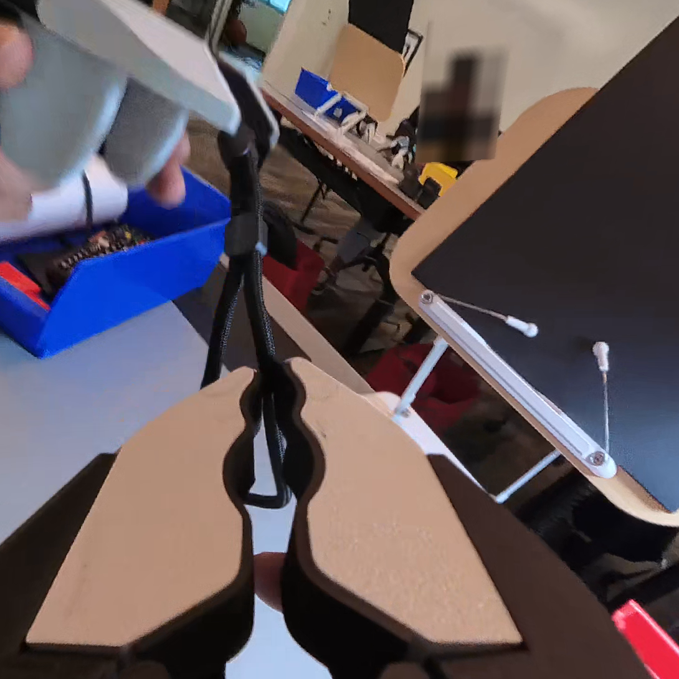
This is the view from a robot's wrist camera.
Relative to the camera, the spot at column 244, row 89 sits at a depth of 17.9 centimetres.
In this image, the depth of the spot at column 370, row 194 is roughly 190.8 centimetres.
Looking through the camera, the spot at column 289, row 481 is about 10.6 centimetres away.
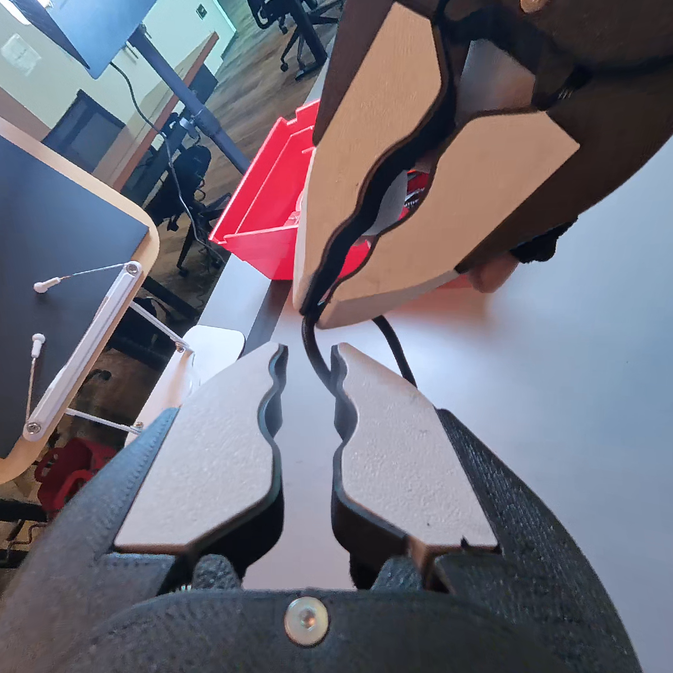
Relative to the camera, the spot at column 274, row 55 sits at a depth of 394.1 centimetres.
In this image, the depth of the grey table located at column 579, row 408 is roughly 24.9 centimetres.
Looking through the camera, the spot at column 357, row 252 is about 38.6 centimetres away.
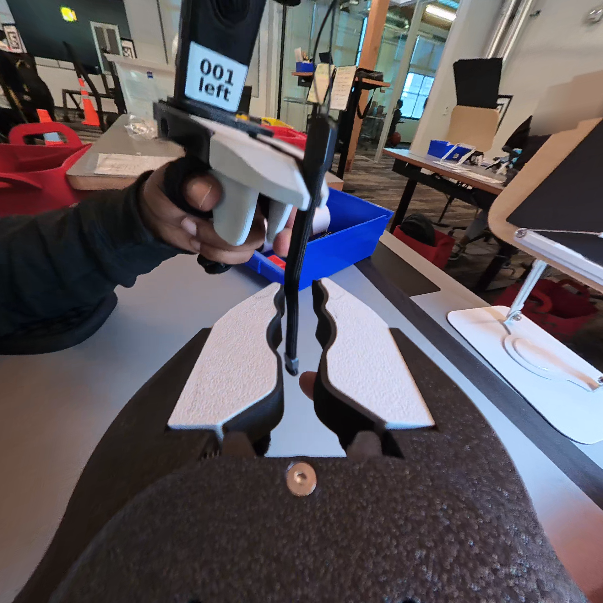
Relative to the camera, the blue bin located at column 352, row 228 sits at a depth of 43.6 centimetres.
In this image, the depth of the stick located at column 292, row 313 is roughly 14.3 centimetres.
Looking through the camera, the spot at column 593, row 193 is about 29.4 centimetres away.
